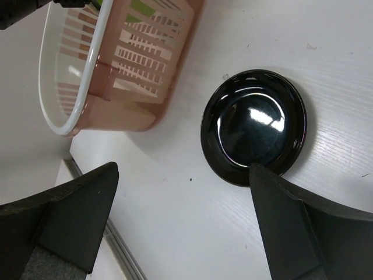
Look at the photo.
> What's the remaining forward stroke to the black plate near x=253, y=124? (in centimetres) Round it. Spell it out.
twelve centimetres
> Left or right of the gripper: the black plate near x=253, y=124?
right
